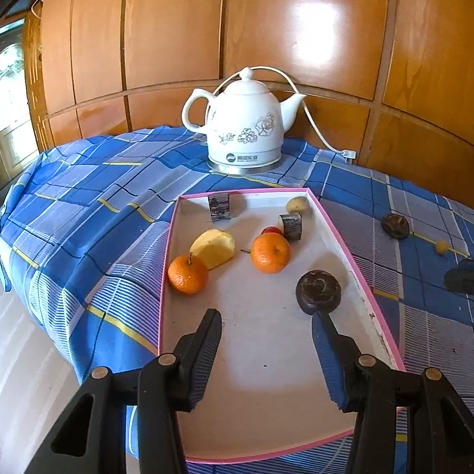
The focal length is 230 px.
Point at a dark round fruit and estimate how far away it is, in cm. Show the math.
Pixel: (318, 291)
Opposite edges: (295, 294), (341, 289)
Span in pixels = √((341 - 295)² + (294 - 289)²) = 46 px
Real span ≈ 4.4 cm
Distance = focal length · real span / span in pixels = 230 · 4.4 / 46 = 22.0 cm
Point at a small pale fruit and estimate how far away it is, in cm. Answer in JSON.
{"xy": [297, 205], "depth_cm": 31.2}
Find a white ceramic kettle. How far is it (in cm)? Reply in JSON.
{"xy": [245, 125], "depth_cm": 35.3}
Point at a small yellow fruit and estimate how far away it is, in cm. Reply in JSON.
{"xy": [441, 247], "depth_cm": 30.2}
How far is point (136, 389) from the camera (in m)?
0.061
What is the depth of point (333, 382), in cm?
7.3
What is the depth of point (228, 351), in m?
0.187
